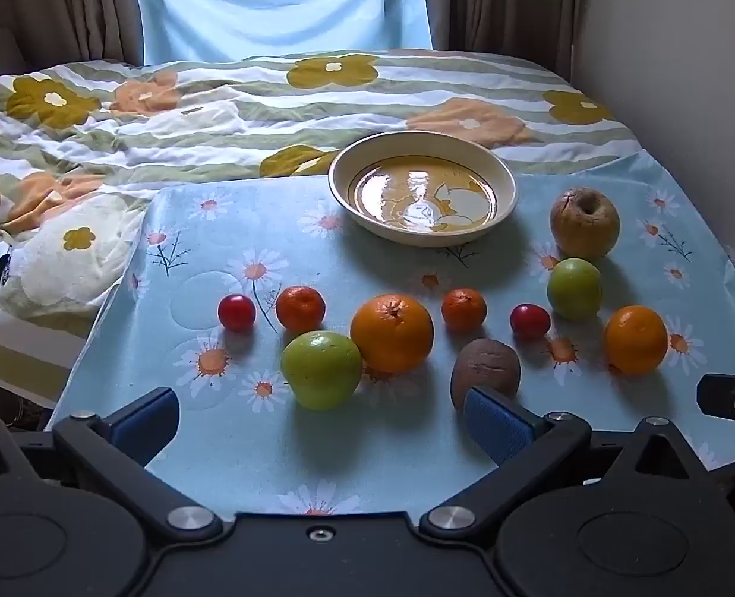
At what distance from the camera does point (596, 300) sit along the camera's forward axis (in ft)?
1.103

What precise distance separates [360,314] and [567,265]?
0.179m

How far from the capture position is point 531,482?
0.238 feet

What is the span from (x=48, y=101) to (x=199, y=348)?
3.777 feet

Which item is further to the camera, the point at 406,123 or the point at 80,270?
the point at 406,123

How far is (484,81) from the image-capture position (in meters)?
1.123

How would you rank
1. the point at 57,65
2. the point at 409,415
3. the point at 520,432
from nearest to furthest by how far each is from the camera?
the point at 520,432, the point at 409,415, the point at 57,65

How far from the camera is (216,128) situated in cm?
96.7

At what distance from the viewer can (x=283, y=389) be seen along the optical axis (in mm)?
318

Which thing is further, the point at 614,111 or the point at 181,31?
the point at 181,31

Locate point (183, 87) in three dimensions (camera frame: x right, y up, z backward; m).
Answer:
(-0.522, 0.618, -1.102)

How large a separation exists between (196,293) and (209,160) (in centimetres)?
60.1

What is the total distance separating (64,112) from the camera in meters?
0.955

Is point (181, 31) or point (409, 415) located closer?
point (409, 415)

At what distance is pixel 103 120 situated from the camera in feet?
3.308

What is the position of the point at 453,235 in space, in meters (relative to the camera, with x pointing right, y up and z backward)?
(0.075, 0.054, -0.377)

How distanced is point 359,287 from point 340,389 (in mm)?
121

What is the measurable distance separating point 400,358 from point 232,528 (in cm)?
24.7

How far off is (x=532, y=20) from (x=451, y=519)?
67.98 inches

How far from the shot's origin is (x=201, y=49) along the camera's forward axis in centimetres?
143.5

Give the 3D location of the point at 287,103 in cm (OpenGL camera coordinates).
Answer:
(-19.4, 49.4, -103.0)

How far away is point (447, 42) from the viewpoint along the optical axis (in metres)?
1.429

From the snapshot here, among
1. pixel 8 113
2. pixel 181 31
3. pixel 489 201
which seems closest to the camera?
pixel 489 201
